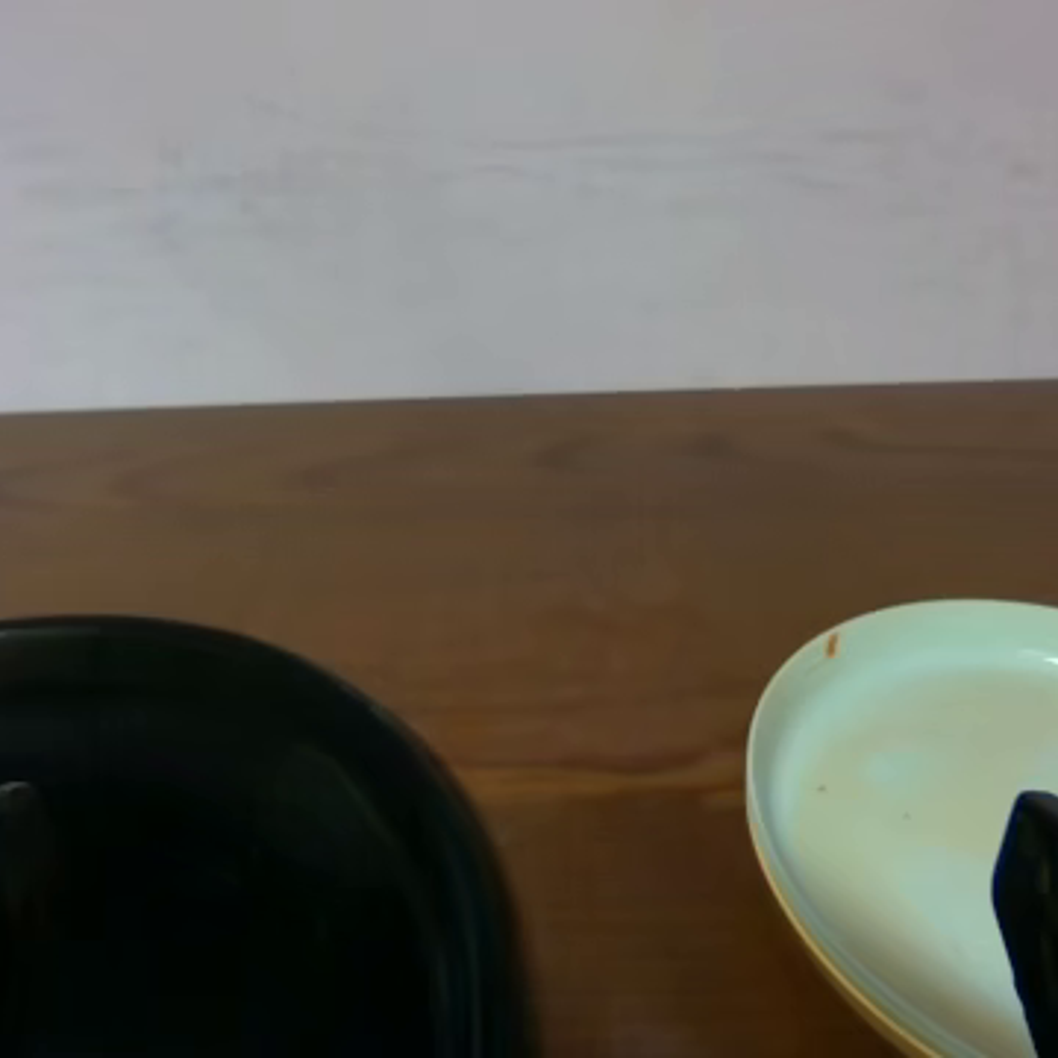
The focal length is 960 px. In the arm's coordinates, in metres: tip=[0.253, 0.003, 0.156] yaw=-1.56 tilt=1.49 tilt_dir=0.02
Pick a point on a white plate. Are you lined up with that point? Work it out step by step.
White plate: at (944, 706)
Spot straight below the gripper: below the image
Error right in the image ≈ 0.136 m
Error up in the image ≈ 0.196 m
Image right, in the arm's axes = (cos(yaw), sin(yaw)) = (cos(-1.56), sin(-1.56)) = (0.011, -1.000)
Image up, in the arm's axes = (-sin(yaw), cos(yaw)) = (1.000, 0.011)
Move = error right × image right + error up × image up = 0.136 × (0.011, -1.000) + 0.196 × (1.000, 0.011) = (0.197, -0.134) m
New position = tip + move = (0.253, 0.003) + (0.197, -0.134) = (0.450, -0.131) m
Length of the move = √(0.197² + (-0.134)²) = 0.238 m
Lined up (within 0.02 m)? 0.238 ≥ 0.02, so no
